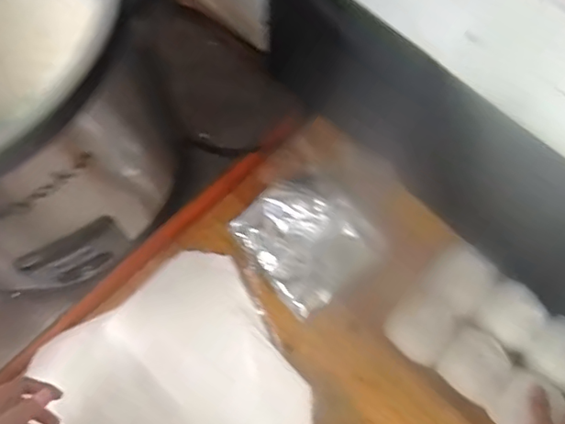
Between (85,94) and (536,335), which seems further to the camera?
(536,335)

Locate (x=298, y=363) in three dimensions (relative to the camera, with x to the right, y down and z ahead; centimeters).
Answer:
(2.1, 19.8, 72.5)

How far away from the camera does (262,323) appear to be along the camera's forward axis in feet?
2.406

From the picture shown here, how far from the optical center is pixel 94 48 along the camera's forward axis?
46.2cm

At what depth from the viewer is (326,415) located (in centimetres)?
70.1

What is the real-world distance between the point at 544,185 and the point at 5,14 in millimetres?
705

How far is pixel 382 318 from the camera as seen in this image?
72.0cm

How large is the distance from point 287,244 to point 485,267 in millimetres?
262

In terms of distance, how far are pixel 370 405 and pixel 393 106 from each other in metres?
0.425

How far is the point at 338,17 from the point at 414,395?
19.38 inches

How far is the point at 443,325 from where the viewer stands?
70.8 cm

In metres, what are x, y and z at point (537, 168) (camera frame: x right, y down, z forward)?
(0.347, -0.059, 0.759)

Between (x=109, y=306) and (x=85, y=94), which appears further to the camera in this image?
(x=109, y=306)

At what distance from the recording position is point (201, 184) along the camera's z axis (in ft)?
2.504

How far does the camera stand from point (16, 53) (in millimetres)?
634

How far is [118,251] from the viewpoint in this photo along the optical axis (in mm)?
654

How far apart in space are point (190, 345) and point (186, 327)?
0.024m

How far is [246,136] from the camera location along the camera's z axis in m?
0.812

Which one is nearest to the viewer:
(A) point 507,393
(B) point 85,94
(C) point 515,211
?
(B) point 85,94

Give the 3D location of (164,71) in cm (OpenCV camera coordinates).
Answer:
(-16.4, -19.6, 77.4)

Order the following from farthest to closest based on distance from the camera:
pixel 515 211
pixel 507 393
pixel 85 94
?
pixel 515 211
pixel 507 393
pixel 85 94

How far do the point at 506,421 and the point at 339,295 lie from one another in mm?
249

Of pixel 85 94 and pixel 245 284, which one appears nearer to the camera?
pixel 85 94
